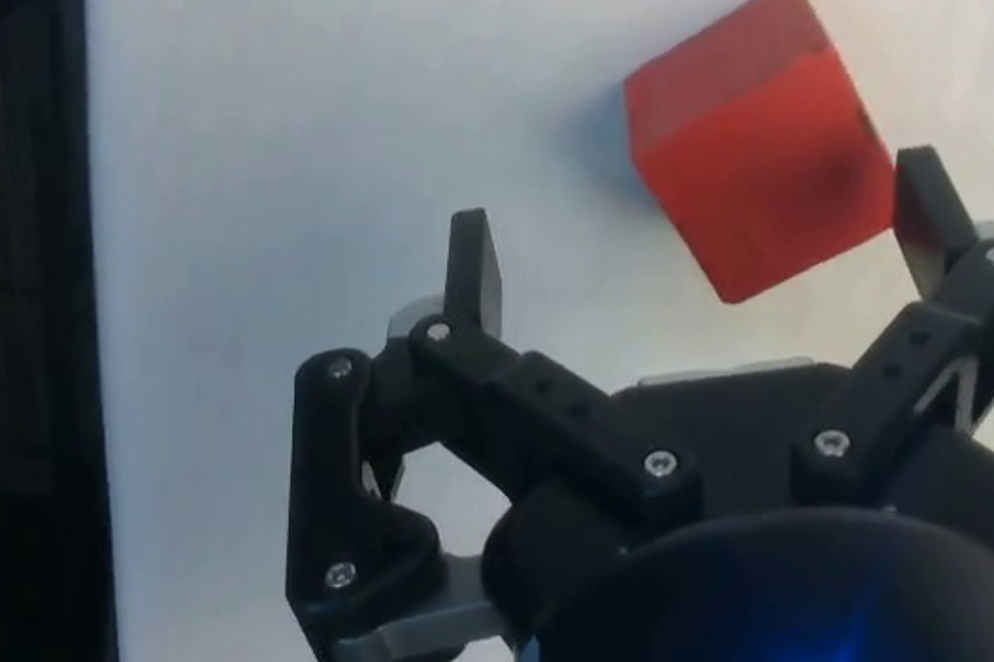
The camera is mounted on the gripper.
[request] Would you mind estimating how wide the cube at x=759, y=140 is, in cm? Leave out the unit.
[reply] 5
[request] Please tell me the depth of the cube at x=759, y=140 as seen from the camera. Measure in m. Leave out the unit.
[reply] 0.25
